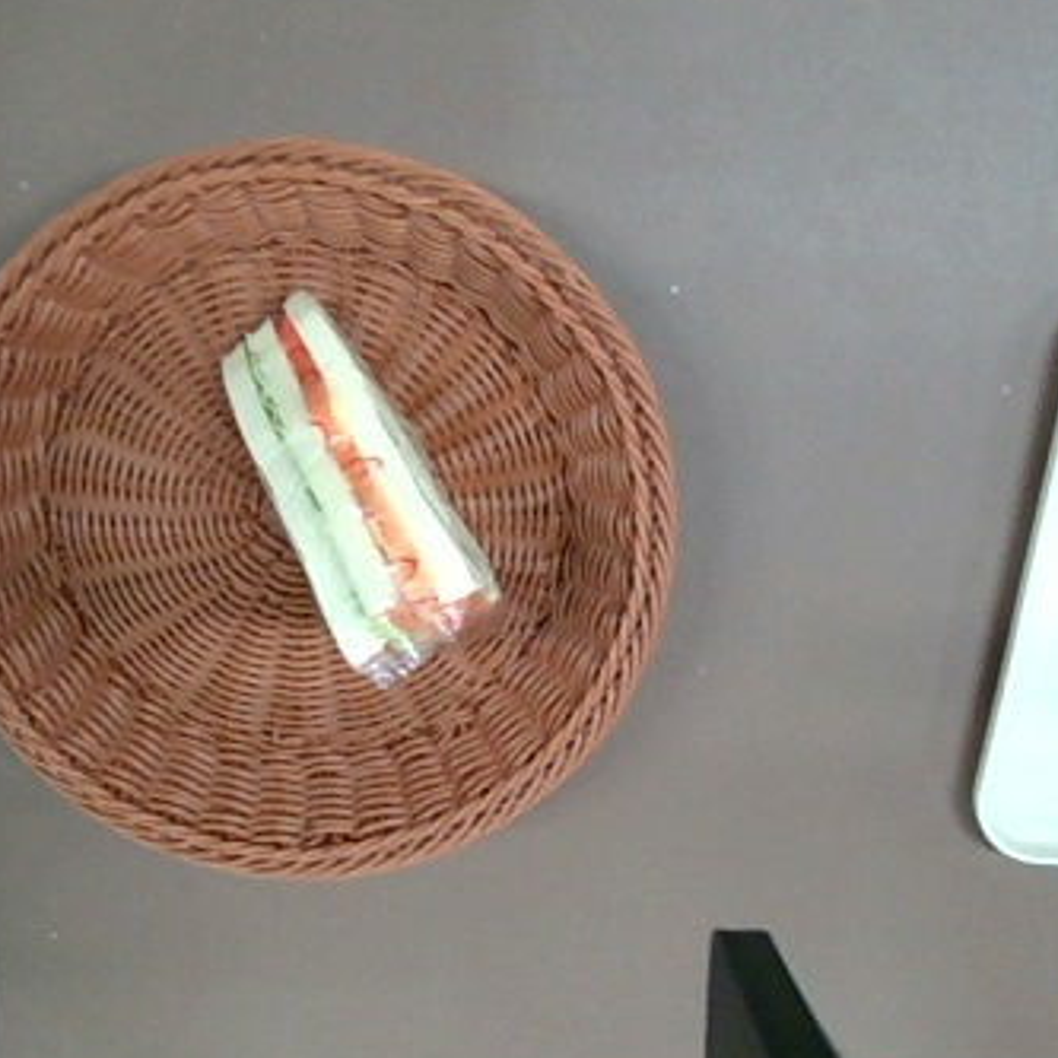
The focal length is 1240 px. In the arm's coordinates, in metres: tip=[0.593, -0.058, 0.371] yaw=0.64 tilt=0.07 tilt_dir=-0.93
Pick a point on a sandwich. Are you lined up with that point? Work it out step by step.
Sandwich: at (354, 487)
Where the gripper would land: (406, 523)
Gap right in the image: about -0.019 m
Gap up in the image: about 0.010 m
Image right, in the arm's axes = (cos(yaw), sin(yaw)) = (cos(0.64), sin(0.64)) = (0.802, 0.597)
Image up, in the arm's axes = (-sin(yaw), cos(yaw)) = (-0.597, 0.802)
Move = gap right * image right + gap up * image up = -0.019 * (0.802, 0.597) + 0.010 * (-0.597, 0.802) = (-0.021, -0.003) m
Goal = tip + move = (0.593, -0.058) + (-0.021, -0.003) = (0.572, -0.061) m
Distance to move = sqrt((-0.021)^2 + (-0.003)^2) = 0.021 m
Lined up (within 0.02 m)? 0.021 >= 0.02, so no
